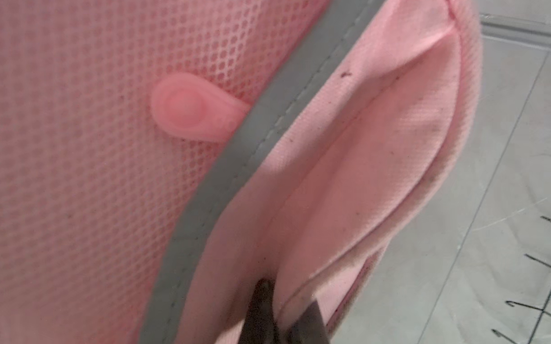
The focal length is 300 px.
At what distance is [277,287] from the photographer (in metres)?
0.095

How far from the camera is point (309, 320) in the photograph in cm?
7.8

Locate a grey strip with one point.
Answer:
(274, 113)

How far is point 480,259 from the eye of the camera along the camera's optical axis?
25.85 inches

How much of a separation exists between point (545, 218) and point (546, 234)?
0.028 meters

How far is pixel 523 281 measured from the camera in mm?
614

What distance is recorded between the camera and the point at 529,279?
61.0 cm

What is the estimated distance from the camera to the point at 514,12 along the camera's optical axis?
574 millimetres

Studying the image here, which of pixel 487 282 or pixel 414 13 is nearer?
pixel 414 13

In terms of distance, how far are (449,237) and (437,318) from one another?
0.542 ft

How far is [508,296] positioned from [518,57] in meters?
0.470

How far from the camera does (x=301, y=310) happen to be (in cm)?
8.5

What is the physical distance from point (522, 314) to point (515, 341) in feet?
0.164

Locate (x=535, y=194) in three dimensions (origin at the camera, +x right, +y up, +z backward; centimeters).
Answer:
(52.6, -4.0, -60.9)

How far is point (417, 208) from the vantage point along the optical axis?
0.084 m

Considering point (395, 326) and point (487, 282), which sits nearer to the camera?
point (487, 282)

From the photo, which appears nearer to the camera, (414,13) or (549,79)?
(414,13)

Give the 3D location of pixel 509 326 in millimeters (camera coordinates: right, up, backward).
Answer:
(460, -277, -625)
